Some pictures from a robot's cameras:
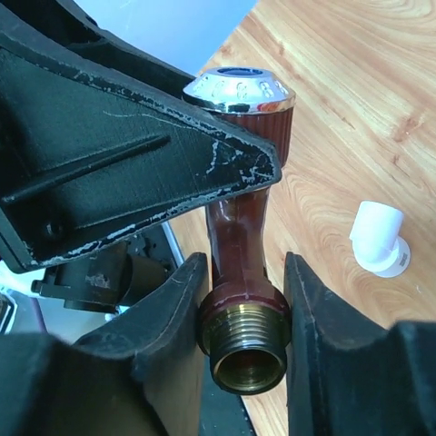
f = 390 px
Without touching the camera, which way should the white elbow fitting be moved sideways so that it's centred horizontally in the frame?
Left.
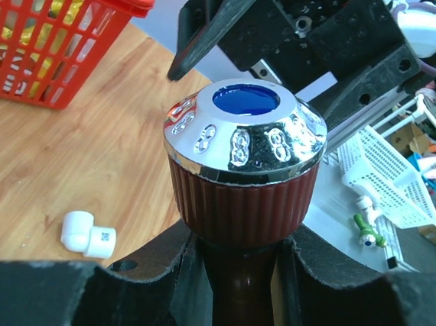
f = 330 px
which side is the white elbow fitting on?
Left.
